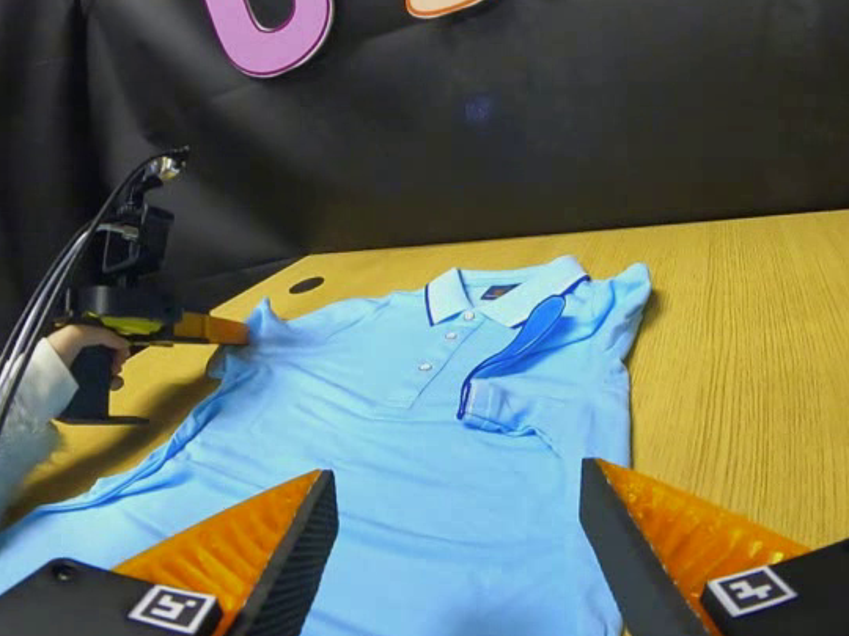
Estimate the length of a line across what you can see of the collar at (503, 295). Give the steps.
Actual span ≈ 15.0 cm
Endpoints: (425, 304), (570, 288)
Span in pixels = √((570 - 425)² + (304 - 288)²) = 146 px
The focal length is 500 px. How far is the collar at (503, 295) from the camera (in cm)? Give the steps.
Depth = focal length · actual span / span in pixels = 500 · 15.0 / 146 = 51.4 cm
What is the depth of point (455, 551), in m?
0.216
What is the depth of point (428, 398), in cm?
35.6
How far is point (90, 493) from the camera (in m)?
0.285
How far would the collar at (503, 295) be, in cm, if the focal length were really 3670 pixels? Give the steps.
Depth = focal length · actual span / span in pixels = 3670 · 15.0 / 146 = 377.1 cm
